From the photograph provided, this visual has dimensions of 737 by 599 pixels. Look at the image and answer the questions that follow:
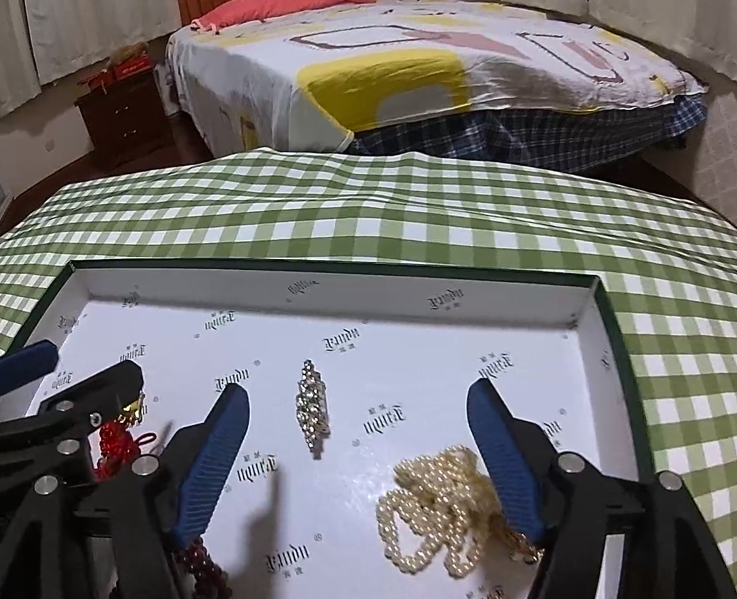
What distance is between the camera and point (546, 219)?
0.281 meters

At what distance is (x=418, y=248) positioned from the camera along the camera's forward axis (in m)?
0.224

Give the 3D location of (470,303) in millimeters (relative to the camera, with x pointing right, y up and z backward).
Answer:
(51, -2, -183)

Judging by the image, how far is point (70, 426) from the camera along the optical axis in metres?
0.081

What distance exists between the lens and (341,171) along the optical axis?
0.347 m

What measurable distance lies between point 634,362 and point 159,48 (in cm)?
244.8

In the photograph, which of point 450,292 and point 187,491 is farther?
point 450,292

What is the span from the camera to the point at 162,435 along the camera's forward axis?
15.5cm

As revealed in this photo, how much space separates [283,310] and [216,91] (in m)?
0.680

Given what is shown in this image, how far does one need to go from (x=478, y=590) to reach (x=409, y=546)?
3.4cm

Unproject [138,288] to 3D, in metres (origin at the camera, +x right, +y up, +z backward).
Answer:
(-0.148, 0.007, -0.210)

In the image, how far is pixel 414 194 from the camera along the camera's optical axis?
12.42 inches

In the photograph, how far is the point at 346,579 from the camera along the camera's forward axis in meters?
0.113

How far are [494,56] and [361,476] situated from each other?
531 mm

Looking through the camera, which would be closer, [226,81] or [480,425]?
[480,425]

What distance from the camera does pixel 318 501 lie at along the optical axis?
5.34 inches

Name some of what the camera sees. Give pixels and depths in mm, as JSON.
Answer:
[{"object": "rhinestone brooch", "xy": [313, 412], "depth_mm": 161}, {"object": "box", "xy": [343, 283], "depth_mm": 186}]
